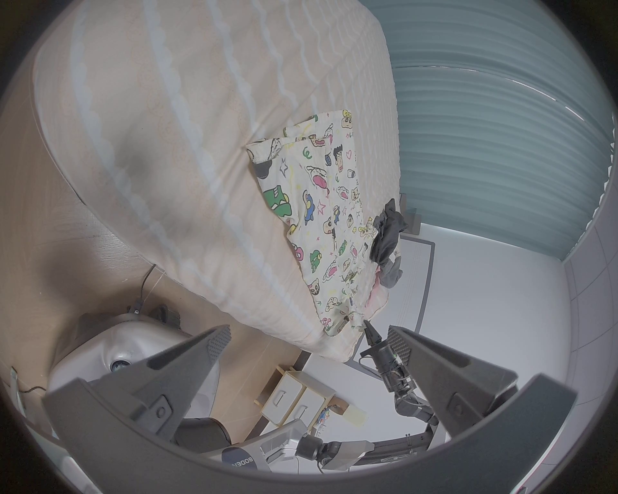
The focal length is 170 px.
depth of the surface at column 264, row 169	174 mm.
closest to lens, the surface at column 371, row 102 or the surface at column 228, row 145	The surface at column 228, row 145.
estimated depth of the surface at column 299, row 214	247 mm.
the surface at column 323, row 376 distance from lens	1202 mm.
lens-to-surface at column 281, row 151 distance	192 mm.
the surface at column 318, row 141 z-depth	251 mm.
